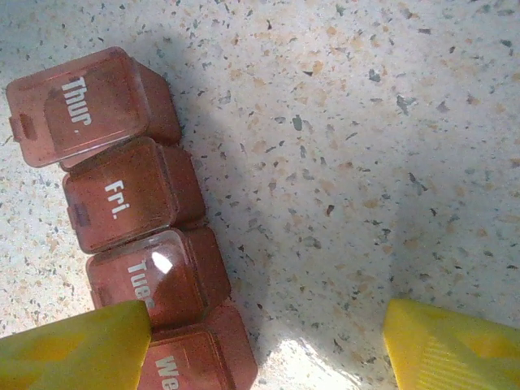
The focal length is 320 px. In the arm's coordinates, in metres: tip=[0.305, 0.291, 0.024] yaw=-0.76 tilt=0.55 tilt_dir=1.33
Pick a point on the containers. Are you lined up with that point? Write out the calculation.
Containers: pixel (122, 195)
Spot straight below the gripper: (277, 302)
Error right in the image ≈ -0.043 m
Error up in the image ≈ 0.036 m
Image right, in the arm's axes = (cos(yaw), sin(yaw)) = (cos(-0.76), sin(-0.76)) = (0.725, -0.689)
Image up, in the arm's axes = (-sin(yaw), cos(yaw)) = (0.689, 0.725)
Move = error right × image right + error up × image up = -0.043 × (0.725, -0.689) + 0.036 × (0.689, 0.725) = (-0.006, 0.056) m
Target = tip + move = (0.305, 0.291) + (-0.006, 0.056) = (0.299, 0.347) m
Distance to move = √((-0.006)² + 0.056²) = 0.056 m
Lined up (within 0.02 m)? 0.056 ≥ 0.02, so no
